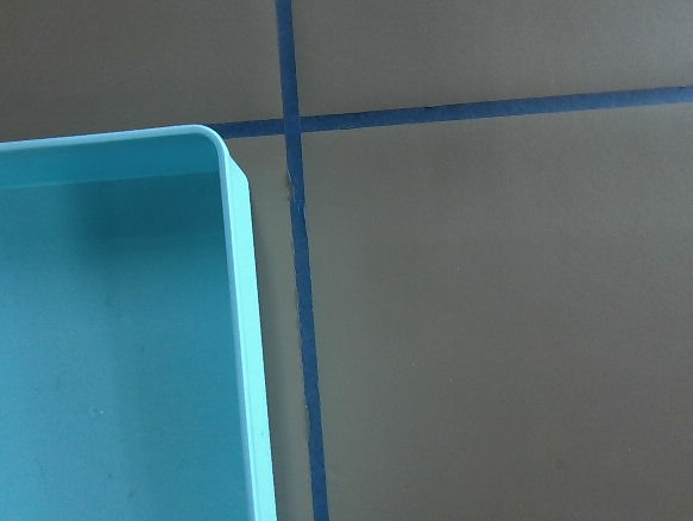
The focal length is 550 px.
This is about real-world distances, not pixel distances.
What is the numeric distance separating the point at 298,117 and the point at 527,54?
0.15 metres

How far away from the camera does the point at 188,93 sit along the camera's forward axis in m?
0.35

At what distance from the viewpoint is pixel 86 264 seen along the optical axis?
35.7cm

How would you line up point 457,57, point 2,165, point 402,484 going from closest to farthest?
point 2,165, point 457,57, point 402,484

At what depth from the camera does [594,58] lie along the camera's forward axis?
0.35m

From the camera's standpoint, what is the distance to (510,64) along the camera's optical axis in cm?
34.7

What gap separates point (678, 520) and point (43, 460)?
1.395 feet

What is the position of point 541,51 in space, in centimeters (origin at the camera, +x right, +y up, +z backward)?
(12.3, 13.1, -34.6)

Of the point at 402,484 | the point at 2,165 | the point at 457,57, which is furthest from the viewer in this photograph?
the point at 402,484

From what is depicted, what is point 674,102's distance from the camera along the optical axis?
348 millimetres

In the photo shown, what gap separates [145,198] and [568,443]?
1.049ft

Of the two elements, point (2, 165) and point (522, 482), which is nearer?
point (2, 165)

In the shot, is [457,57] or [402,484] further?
[402,484]

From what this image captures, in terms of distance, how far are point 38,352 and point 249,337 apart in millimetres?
166

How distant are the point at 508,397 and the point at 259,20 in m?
0.29

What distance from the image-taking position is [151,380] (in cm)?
36.2

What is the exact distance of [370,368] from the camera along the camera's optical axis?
36.3 centimetres

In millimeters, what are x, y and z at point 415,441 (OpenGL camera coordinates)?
(46, -120, -367)

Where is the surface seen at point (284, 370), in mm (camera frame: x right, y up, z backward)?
(-41, -73, -364)

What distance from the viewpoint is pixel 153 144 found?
26.5cm

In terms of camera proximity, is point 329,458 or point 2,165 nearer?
point 2,165

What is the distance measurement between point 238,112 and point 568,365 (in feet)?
0.89

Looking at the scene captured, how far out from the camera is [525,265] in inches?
14.05
